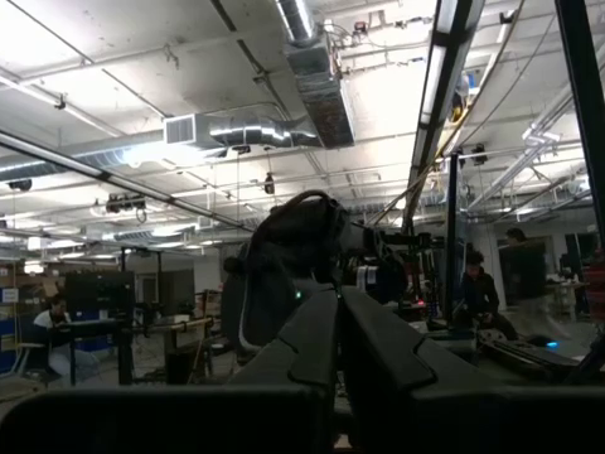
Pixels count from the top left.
Q1. Is the surface at column 385, row 187 nearer to the camera than the surface at column 112, row 351, or the other way round? Answer in a sentence.
A1. The surface at column 112, row 351 sits closer.

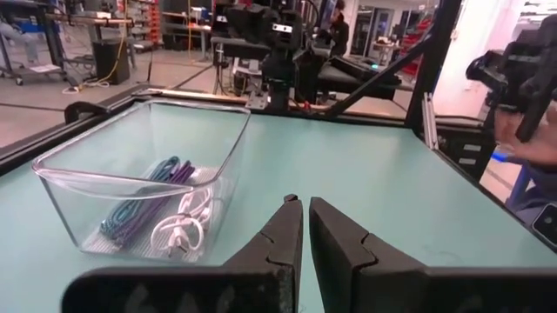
Q2. Is the surface at column 273, row 195 nearer to the camera than the surface at column 311, row 266, or the other way round? Answer in a sentence.
A2. The surface at column 311, row 266 sits closer.

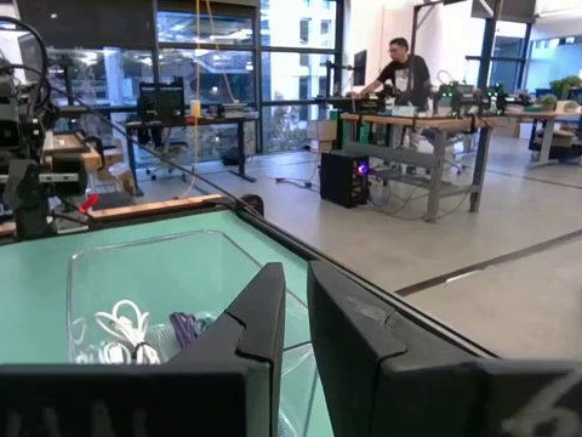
Q3. Is the surface at column 286, row 236 nearer to the camera than the surface at column 434, row 189, or the other way round? Answer in a sentence.
A3. The surface at column 286, row 236 sits closer.

